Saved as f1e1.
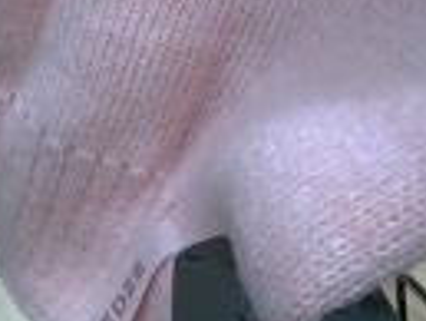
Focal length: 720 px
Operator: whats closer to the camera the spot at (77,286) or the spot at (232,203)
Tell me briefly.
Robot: I'd say the spot at (232,203).
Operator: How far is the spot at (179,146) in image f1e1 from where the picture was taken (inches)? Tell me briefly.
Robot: Approximately 5.2 inches.
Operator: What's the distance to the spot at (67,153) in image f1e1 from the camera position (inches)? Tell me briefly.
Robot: Around 5.5 inches.
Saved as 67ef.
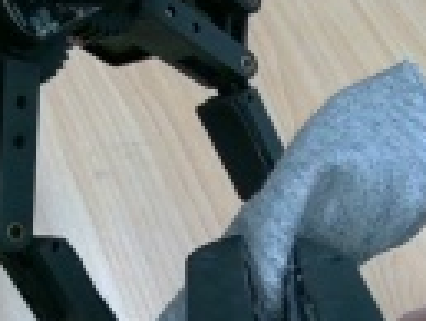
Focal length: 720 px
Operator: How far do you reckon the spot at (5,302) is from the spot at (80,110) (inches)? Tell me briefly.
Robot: Around 5.9 inches.
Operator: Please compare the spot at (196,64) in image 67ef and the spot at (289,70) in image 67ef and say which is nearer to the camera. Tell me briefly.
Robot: The spot at (196,64) in image 67ef is closer.
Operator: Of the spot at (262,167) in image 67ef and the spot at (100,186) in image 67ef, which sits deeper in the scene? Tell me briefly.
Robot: It would be the spot at (100,186) in image 67ef.
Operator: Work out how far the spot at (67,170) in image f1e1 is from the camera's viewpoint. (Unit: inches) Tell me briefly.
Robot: I'd estimate 5.6 inches.
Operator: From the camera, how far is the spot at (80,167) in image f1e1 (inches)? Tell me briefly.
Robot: Roughly 5.5 inches.
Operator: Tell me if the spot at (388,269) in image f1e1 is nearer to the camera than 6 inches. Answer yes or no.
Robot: yes
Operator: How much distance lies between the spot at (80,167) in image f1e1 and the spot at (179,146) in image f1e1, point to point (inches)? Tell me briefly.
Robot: 0.8 inches
